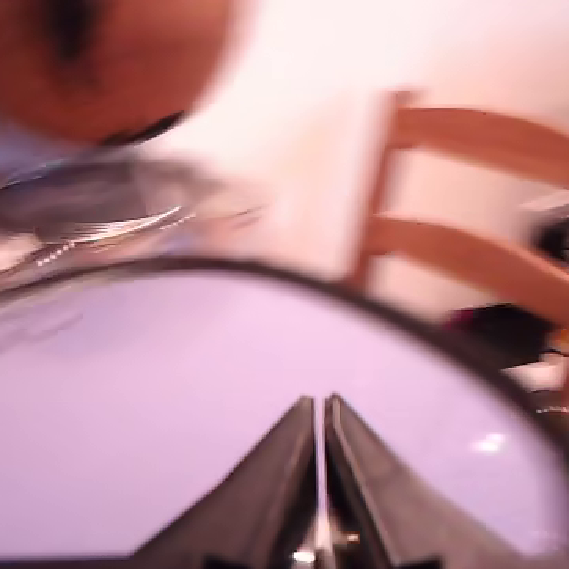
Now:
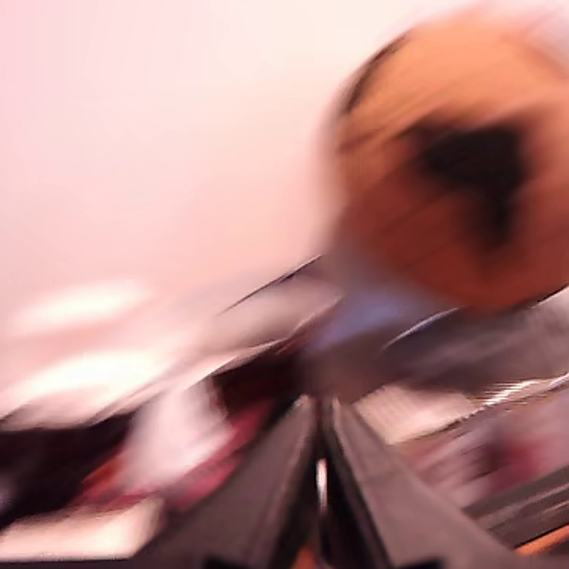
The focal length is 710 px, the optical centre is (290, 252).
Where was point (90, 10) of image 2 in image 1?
out of view
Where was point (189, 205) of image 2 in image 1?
out of view
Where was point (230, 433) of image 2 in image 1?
out of view
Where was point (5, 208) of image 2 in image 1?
out of view
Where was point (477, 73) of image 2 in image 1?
out of view
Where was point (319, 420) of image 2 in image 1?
on the gripper
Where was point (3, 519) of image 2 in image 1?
out of view
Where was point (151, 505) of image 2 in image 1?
out of view
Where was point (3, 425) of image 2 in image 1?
out of view
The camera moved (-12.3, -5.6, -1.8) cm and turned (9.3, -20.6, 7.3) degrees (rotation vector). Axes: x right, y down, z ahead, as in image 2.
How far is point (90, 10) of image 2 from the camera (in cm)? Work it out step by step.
Same point in image 1: out of view, so can't triangulate
Depth ~ 57.1 cm
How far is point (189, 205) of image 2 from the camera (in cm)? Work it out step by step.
Same point in image 1: out of view, so can't triangulate
Depth ~ 62.4 cm
